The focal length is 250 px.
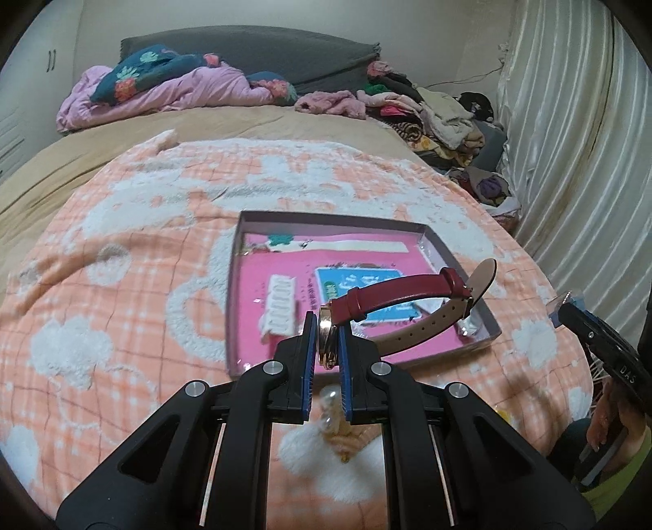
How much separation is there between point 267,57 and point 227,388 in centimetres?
206.8

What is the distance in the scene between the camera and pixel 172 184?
40.3cm

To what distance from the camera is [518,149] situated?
1.307 meters

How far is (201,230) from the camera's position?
322 millimetres

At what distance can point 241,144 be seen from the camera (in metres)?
0.626

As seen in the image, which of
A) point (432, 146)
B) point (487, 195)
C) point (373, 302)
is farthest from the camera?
point (432, 146)

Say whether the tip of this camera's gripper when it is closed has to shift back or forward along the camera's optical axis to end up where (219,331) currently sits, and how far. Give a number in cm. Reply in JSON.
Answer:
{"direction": "forward", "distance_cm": 9.8}

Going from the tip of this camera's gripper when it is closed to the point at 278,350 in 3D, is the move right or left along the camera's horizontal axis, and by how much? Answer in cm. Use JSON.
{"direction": "left", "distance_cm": 1.8}

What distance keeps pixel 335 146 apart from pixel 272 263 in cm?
55.0

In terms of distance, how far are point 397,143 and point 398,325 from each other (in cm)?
98.2

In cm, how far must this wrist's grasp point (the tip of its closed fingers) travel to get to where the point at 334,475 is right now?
14.4

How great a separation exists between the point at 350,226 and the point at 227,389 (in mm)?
327

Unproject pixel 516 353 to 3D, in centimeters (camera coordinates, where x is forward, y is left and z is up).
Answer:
(26.8, -27.8, -13.6)

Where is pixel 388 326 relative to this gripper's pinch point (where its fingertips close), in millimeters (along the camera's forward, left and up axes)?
(140, -71, -40)

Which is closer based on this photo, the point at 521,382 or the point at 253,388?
the point at 253,388

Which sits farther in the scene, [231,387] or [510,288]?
[510,288]

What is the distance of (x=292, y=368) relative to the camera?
80 millimetres

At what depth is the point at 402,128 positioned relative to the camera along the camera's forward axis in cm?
142.6

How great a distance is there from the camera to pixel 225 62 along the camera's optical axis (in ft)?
4.136

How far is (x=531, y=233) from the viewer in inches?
48.78

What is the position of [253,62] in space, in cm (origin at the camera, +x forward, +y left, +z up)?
(138.1, 53.1, 145.5)

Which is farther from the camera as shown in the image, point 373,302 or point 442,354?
point 442,354

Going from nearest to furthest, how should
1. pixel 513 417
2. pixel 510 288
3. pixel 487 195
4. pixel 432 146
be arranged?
pixel 513 417, pixel 510 288, pixel 487 195, pixel 432 146

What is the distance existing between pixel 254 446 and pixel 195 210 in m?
0.381

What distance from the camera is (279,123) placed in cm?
90.8

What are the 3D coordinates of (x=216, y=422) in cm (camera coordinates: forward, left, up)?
(6.1, 3.4, -5.1)

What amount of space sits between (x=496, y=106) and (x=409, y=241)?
203.4 centimetres
